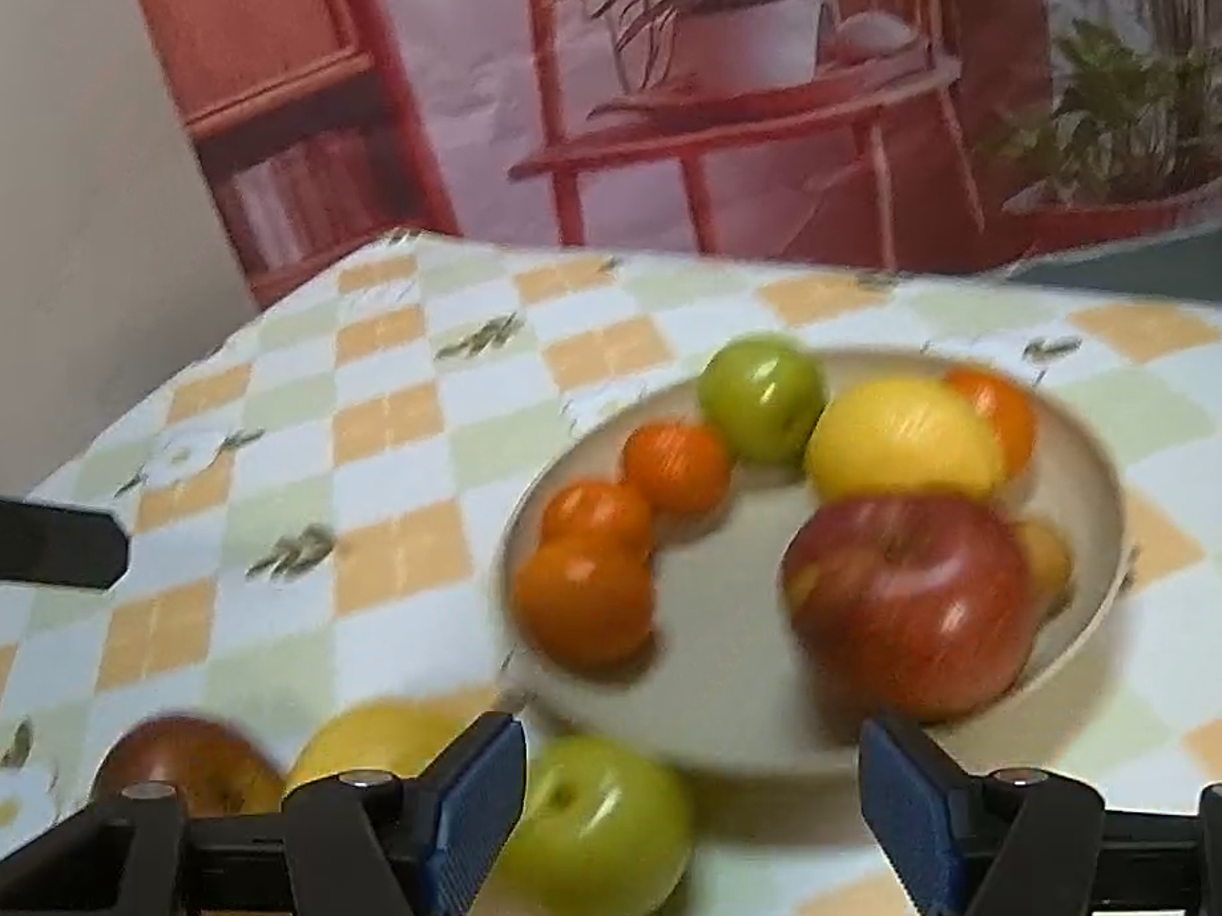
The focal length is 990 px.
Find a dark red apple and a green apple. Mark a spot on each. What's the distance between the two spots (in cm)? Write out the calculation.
Dark red apple: pixel (908, 597), depth ≈ 22.2 cm
Green apple: pixel (599, 850), depth ≈ 20.8 cm
Gap in the image plane ≈ 8.9 cm
Depth gap = 22.2 - 20.8 = 1.4 cm
Distance = sqrt(gap in the image plane^2 + depth gap^2) = sqrt(8.9^2 + 1.4^2) = 9.0 cm
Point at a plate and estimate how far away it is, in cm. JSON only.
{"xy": [725, 693], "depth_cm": 28.2}
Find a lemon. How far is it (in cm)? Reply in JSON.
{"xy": [887, 435], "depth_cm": 27.9}
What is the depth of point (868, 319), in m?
0.454
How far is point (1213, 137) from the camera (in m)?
1.032
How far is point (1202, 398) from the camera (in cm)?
35.4
